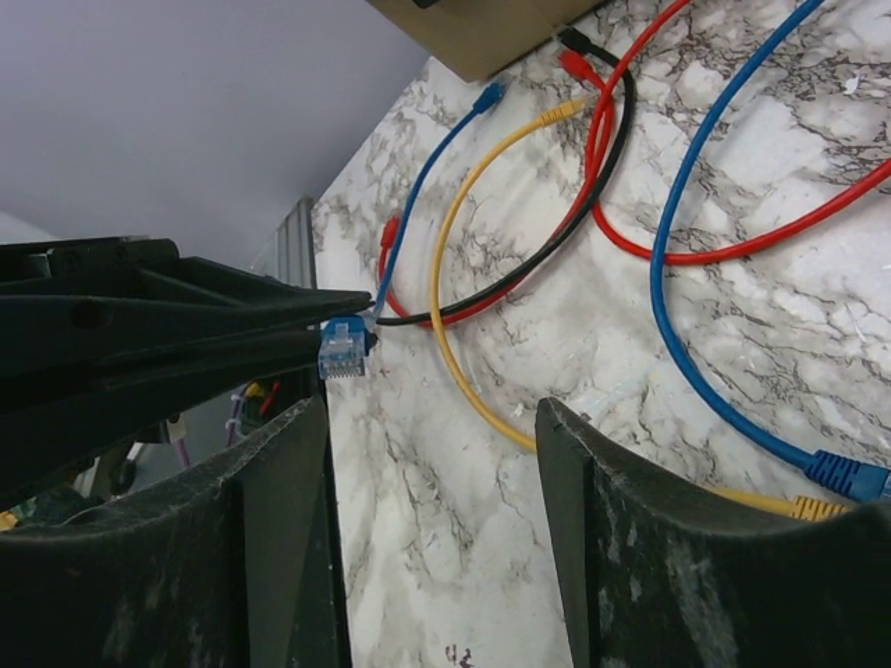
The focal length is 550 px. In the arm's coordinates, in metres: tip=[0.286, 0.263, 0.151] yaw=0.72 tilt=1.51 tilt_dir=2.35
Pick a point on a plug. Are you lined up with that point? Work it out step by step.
Plug: pixel (341, 348)
Where the gripper would land if lowered vertically: (666, 519)
Offset right in the image ≈ -0.012 m
Offset up in the image ≈ 0.015 m
Image right, in the arm's axes = (cos(yaw), sin(yaw)) = (cos(0.72), sin(0.72)) = (0.752, 0.659)
Image up, in the arm's axes = (-sin(yaw), cos(yaw)) = (-0.659, 0.752)
Move = offset right × image right + offset up × image up = -0.012 × (0.752, 0.659) + 0.015 × (-0.659, 0.752) = (-0.019, 0.003) m
Goal = tip + move = (0.286, 0.263) + (-0.019, 0.003) = (0.267, 0.266) m
Length of the move = √((-0.019)² + 0.003²) = 0.019 m
Lined up (within 0.02 m)? 0.019 < 0.02, so yes
